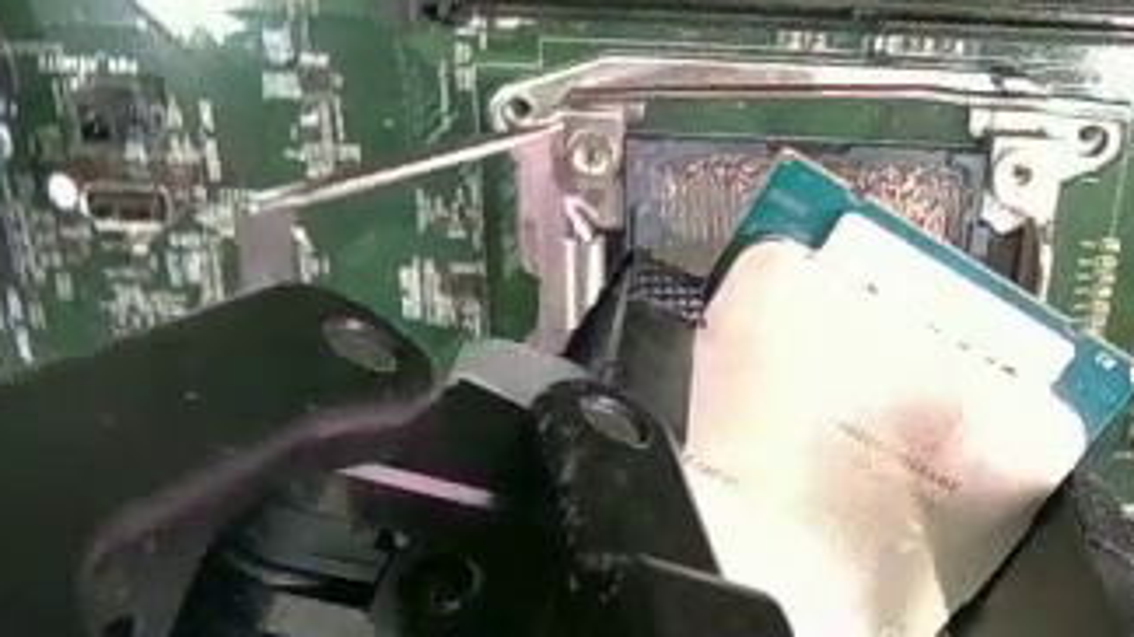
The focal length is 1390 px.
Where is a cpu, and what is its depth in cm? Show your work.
Location: (901, 460)
Opposite edges: (693, 341), (1014, 546)
Size in pixels = √((1014 - 693)² + (546 - 341)²) = 381 px
True size ≈ 4.2 cm
Depth = focal length × true size / size in pixels = 1390 × 4.2 / 381 = 15.3 cm
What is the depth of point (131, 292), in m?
0.243
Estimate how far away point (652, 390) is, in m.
0.135
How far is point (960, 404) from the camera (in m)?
0.145
